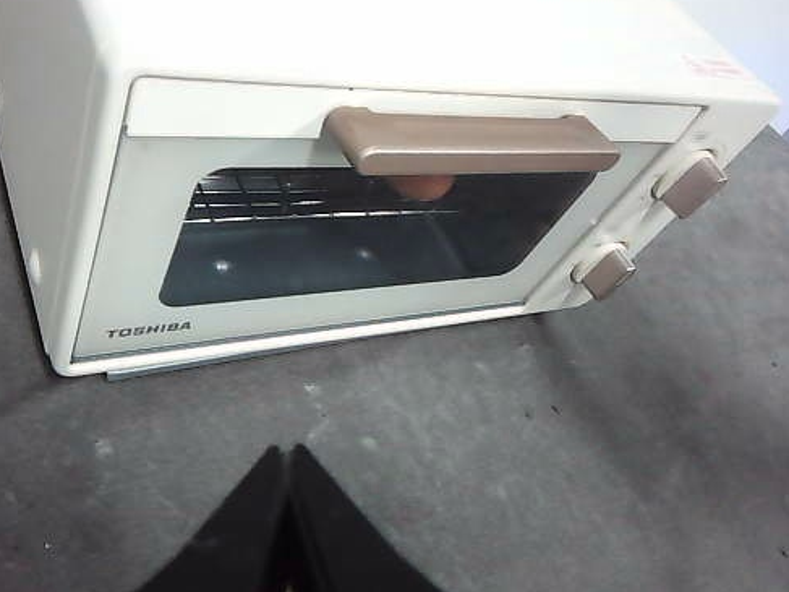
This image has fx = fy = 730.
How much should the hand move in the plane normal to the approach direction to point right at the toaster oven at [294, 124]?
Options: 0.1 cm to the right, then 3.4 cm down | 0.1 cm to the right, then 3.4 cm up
0.1 cm to the right, then 3.4 cm up
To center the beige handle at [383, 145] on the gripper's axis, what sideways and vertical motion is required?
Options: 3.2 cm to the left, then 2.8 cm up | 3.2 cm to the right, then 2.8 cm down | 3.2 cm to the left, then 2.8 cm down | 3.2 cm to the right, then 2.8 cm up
3.2 cm to the right, then 2.8 cm up
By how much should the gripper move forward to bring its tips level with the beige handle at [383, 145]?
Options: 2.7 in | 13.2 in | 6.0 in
6.0 in
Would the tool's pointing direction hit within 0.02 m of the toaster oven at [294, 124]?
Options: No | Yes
No
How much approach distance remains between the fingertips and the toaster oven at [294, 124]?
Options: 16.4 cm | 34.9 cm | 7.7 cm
16.4 cm
